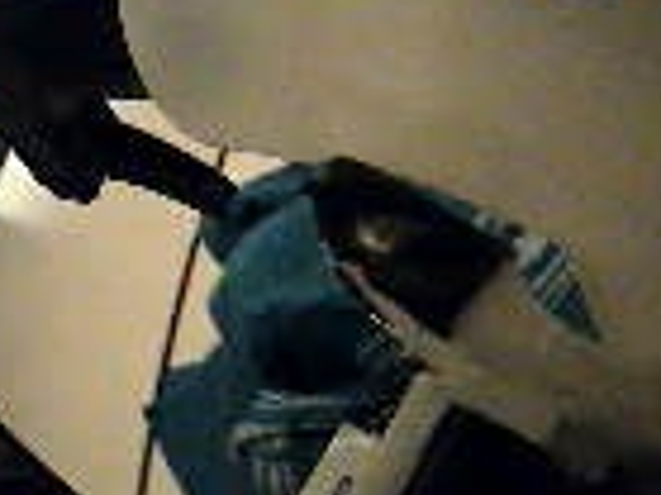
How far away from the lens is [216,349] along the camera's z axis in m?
0.27

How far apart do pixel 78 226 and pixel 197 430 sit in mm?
436

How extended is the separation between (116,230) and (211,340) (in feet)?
0.84

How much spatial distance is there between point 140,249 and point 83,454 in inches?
10.12

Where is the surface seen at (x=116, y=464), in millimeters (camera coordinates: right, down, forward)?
(-233, 218, 295)

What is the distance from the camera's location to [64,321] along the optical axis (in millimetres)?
432

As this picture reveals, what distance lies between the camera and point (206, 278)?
32.6 cm

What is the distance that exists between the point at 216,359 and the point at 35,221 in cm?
65.2

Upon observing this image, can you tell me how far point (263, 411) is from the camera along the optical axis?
14.1 cm

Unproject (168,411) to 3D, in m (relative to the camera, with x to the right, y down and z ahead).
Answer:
(-0.142, 0.136, 0.269)

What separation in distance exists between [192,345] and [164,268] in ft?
0.33

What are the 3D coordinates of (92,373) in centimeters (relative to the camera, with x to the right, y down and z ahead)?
(-29.1, 13.8, 36.2)

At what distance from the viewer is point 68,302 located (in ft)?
1.45

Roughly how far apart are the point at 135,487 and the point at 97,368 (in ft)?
0.51

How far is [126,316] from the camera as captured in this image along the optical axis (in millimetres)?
368

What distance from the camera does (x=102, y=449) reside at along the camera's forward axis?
0.31 m

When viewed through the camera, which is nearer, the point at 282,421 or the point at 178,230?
the point at 282,421

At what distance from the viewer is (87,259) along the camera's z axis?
454 mm

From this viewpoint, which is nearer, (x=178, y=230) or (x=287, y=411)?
(x=287, y=411)

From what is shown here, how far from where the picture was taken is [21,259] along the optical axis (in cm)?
59.8

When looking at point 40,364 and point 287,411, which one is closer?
point 287,411
